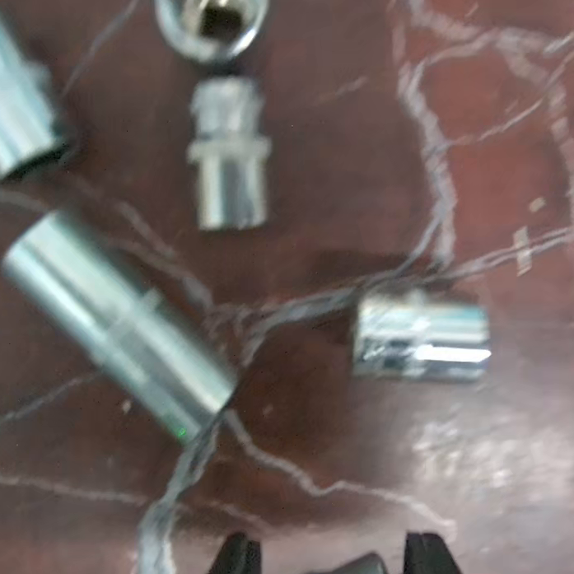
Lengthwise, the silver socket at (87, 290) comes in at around 0.05 m.
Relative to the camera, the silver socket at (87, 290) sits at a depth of 0.10 m.
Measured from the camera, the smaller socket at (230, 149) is 0.10 m away.
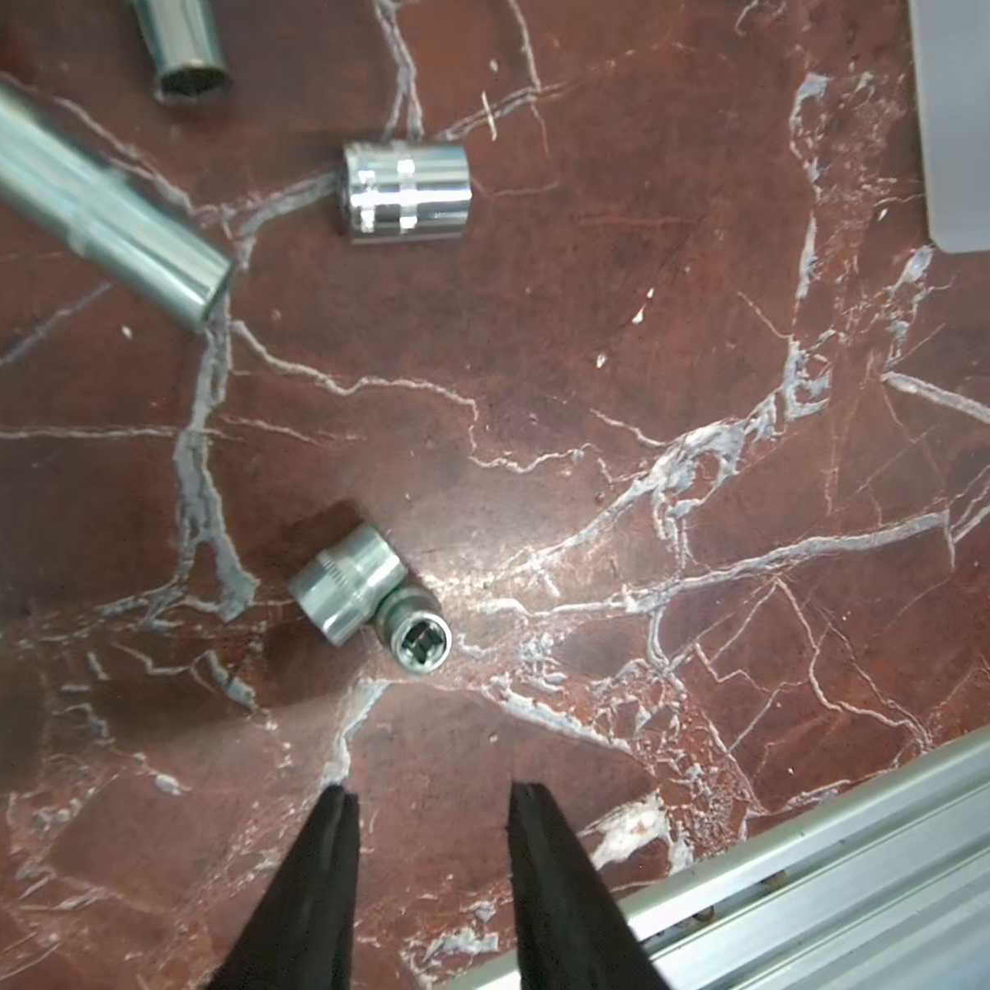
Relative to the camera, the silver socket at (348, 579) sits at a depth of 0.12 m.
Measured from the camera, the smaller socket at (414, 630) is 0.12 m away.
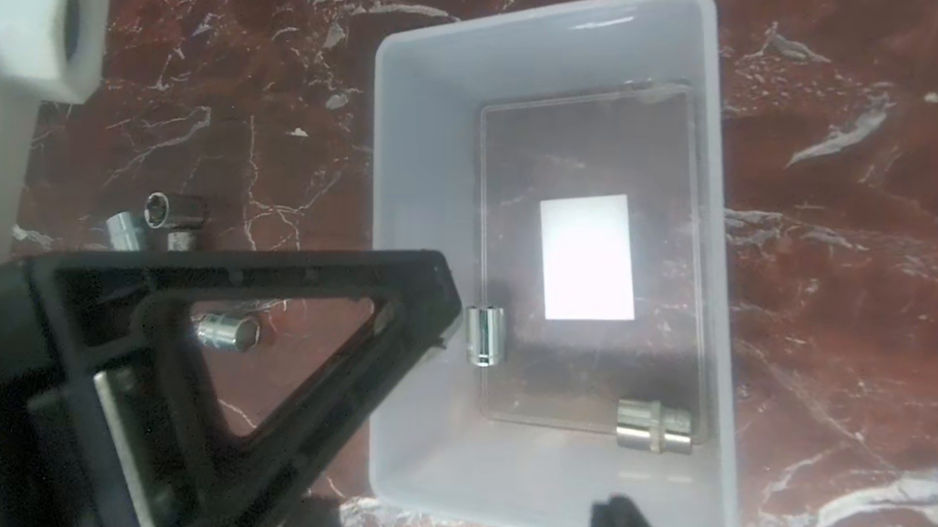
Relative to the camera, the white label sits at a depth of 0.25 m.
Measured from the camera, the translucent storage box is 0.26 m away.
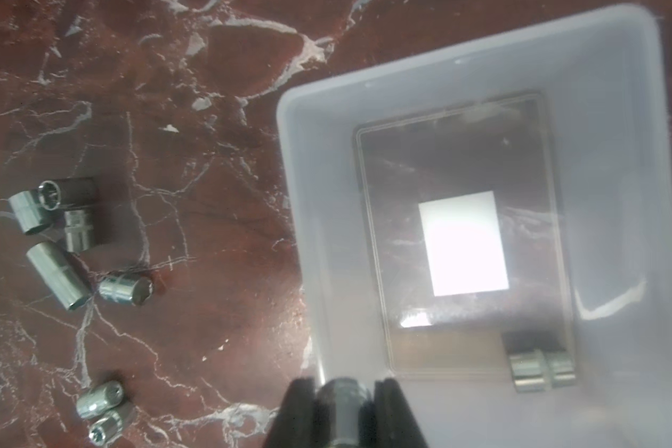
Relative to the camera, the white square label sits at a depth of 0.18 m.
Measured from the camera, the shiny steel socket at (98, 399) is 0.24 m away.
